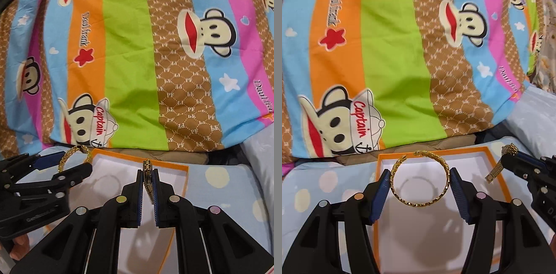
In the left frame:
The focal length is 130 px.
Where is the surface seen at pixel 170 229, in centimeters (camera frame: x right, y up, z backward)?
(4.7, -13.7, -15.5)

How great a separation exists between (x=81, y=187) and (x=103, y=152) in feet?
0.300

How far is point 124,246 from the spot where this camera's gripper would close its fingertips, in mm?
126

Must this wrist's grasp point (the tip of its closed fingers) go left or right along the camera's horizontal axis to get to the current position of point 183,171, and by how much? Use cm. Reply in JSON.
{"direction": "right", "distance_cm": 7.1}

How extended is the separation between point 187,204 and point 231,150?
27.3 centimetres

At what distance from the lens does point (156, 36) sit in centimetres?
29.0

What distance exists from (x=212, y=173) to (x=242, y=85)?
0.884ft

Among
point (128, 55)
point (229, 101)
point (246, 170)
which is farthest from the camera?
point (128, 55)

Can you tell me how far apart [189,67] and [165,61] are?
6.6cm

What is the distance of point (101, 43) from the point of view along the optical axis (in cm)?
32.1

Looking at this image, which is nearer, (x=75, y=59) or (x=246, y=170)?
(x=246, y=170)

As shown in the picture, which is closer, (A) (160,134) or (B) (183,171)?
(B) (183,171)

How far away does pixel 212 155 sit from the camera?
0.923 feet

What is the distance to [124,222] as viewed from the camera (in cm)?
6.1

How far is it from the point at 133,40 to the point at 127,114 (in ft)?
0.734

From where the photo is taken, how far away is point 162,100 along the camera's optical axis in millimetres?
316

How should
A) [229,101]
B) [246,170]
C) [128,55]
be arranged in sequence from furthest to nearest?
[128,55] → [229,101] → [246,170]

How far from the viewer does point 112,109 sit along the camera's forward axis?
353mm

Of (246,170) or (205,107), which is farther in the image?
(205,107)

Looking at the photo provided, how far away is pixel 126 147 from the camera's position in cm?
34.5

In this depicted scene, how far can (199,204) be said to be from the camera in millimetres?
175

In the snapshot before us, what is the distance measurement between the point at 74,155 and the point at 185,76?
359 mm

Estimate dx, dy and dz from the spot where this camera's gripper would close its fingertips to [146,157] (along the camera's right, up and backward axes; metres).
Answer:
(0.013, -0.011, -0.203)

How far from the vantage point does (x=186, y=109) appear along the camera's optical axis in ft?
0.994

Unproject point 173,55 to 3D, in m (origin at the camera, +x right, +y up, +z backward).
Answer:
(0.095, 0.221, -0.295)

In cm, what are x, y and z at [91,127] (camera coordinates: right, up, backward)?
(-13.6, 2.7, -37.4)

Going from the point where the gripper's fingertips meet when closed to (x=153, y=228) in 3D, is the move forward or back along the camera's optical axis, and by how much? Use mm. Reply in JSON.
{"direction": "forward", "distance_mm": 33}
